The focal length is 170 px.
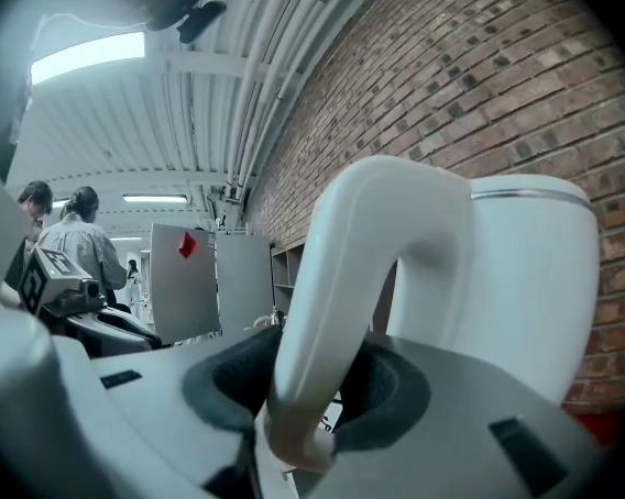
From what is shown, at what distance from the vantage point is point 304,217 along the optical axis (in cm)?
104.9

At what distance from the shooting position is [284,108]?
1.226 m

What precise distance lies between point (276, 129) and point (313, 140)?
2.865 ft

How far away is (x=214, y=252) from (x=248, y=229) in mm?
1531

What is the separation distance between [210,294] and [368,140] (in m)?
1.454

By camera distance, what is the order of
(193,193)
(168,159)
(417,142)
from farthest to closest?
1. (193,193)
2. (168,159)
3. (417,142)

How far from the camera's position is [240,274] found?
1.369 metres

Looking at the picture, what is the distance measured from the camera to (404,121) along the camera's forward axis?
42.4cm

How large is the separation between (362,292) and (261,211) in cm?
222.8

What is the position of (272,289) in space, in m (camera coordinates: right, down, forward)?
(-0.371, 0.374, 1.492)

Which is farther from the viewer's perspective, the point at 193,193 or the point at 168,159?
the point at 193,193

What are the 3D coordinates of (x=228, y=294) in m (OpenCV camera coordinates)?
(-0.711, 0.381, 1.291)

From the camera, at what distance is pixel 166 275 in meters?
0.908

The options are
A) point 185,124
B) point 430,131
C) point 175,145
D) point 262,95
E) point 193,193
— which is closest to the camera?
point 430,131

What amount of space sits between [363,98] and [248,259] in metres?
1.398

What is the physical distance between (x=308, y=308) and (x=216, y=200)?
143.57 inches

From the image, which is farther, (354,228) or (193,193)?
(193,193)

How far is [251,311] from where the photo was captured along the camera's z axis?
1362 millimetres

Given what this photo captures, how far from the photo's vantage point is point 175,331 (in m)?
0.898

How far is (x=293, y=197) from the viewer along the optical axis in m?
1.190

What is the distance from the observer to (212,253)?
1255 mm

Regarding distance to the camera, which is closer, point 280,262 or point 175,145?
point 280,262

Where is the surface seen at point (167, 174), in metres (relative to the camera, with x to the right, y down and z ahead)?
(-2.380, -1.246, 2.055)
